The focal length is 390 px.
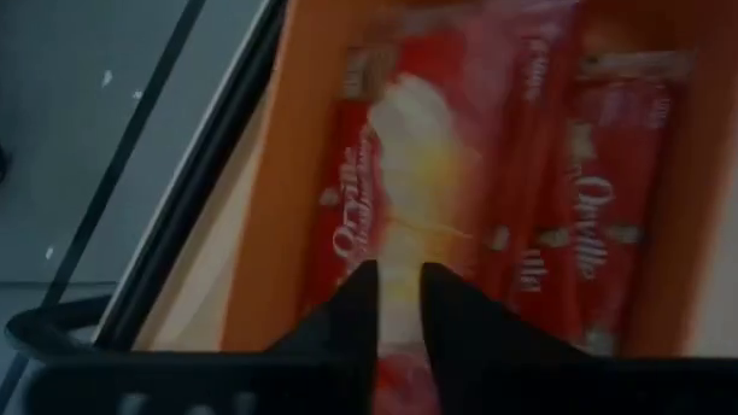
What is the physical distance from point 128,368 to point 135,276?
30.9 cm

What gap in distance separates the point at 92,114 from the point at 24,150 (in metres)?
0.33

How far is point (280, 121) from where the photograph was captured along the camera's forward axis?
171 millimetres

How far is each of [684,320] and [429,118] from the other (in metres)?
0.12

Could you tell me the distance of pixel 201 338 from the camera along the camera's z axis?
11.04 inches

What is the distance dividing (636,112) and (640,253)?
7.3 centimetres

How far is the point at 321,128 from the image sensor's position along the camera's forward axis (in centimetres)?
19.3

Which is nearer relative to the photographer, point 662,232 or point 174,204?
point 662,232

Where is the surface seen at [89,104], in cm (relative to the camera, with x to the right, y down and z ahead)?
(-99.0, -36.5, 137.4)

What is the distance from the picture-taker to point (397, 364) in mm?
167

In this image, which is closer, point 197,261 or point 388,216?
point 388,216

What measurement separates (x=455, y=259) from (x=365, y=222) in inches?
1.64

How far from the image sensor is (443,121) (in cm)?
15.9

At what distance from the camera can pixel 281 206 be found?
176 mm

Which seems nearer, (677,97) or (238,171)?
(677,97)

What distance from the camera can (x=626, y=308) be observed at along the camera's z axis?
192mm

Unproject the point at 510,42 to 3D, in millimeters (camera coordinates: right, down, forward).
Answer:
(57, -67, 158)

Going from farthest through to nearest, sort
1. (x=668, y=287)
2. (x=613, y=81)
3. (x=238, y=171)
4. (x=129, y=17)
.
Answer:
1. (x=129, y=17)
2. (x=238, y=171)
3. (x=613, y=81)
4. (x=668, y=287)

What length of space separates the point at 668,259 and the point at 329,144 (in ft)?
0.53

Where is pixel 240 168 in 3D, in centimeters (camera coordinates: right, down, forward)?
(-9.3, -2.8, 28.2)

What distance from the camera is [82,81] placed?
4.550ft

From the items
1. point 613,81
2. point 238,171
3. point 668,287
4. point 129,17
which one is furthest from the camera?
point 129,17

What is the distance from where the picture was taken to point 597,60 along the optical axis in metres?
0.22
